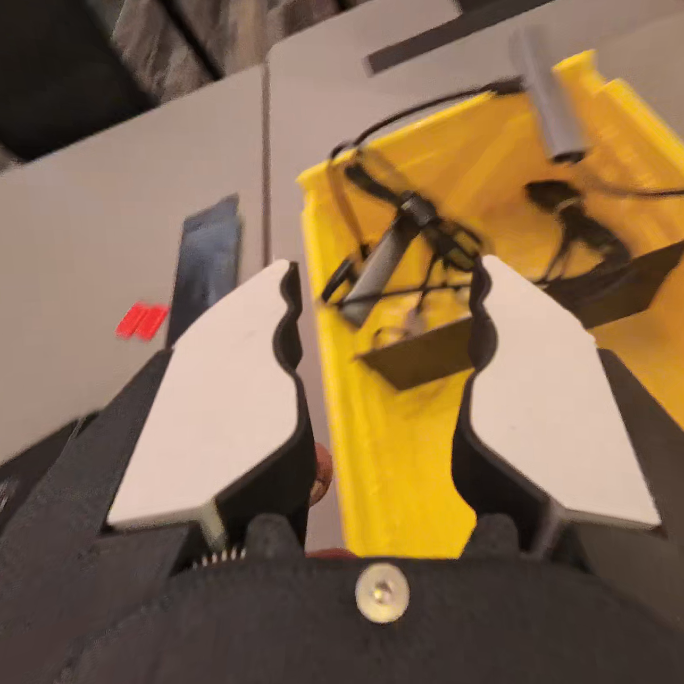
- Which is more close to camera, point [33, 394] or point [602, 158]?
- Point [602, 158].
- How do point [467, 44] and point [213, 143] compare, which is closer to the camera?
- Point [467, 44].
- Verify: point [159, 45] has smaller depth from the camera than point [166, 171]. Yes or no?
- No.
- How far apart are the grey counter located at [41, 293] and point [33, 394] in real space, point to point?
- Approx. 5.8 in.
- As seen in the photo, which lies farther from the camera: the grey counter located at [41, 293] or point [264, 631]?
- The grey counter located at [41, 293].
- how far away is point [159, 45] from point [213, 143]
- Approx. 104.0 in.
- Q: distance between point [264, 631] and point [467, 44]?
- Approx. 22.5 in.
